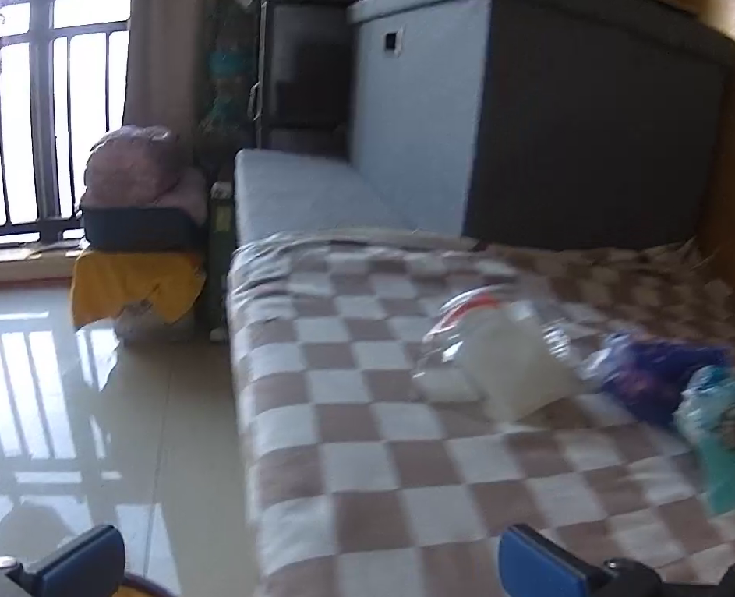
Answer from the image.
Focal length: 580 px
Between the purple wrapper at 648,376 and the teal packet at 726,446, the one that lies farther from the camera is the purple wrapper.
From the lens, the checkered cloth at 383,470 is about 11.9 inches away.
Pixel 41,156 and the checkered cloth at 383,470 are 79.0 inches apart.
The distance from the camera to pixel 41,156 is 71.4 inches.
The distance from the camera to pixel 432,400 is 14.8 inches.
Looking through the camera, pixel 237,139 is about 66.1 inches away.
